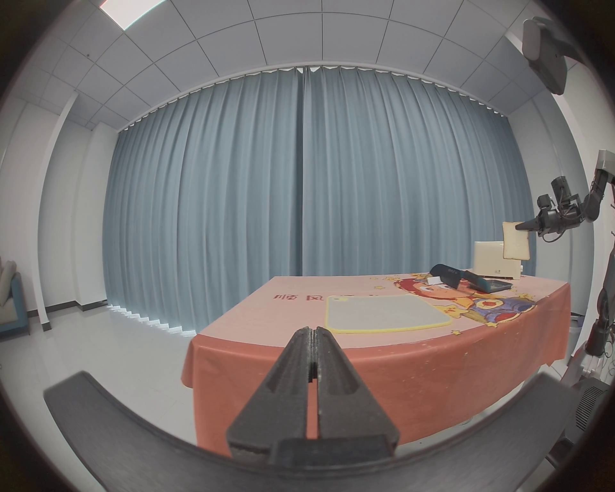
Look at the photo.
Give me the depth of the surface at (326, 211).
Approximately 1.251 meters
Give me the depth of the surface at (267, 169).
Approximately 1.257 meters
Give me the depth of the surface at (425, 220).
Approximately 1.191 meters
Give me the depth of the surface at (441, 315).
Approximately 0.265 meters
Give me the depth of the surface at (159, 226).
Approximately 1.354 meters
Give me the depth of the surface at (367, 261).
Approximately 1.243 meters
